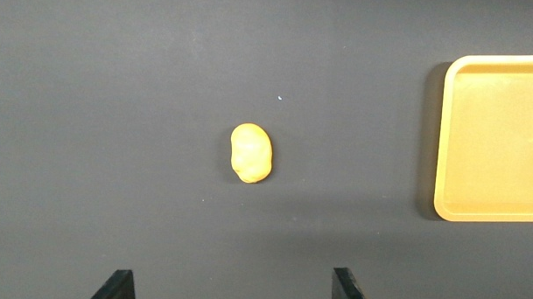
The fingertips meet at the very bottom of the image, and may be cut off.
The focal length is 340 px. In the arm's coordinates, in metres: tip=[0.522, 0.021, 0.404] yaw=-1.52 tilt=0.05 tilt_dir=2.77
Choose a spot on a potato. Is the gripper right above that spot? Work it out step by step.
Potato: pixel (251, 153)
Going straight down, the gripper lands at: (254, 170)
Offset right in the image ≈ -0.004 m
Offset up in the image ≈ 0.027 m
Image right, in the arm's axes = (cos(yaw), sin(yaw)) = (cos(-1.52), sin(-1.52)) = (0.051, -0.999)
Image up, in the arm's axes = (-sin(yaw), cos(yaw)) = (0.999, 0.051)
Move = offset right · image right + offset up · image up = -0.004 · (0.051, -0.999) + 0.027 · (0.999, 0.051) = (0.027, 0.005) m
Goal = tip + move = (0.522, 0.021) + (0.027, 0.005) = (0.549, 0.026) m
Distance to move = √(0.027² + 0.005²) = 0.027 m
Lined up (within 0.02 m)? 0.027 ≥ 0.02, so no
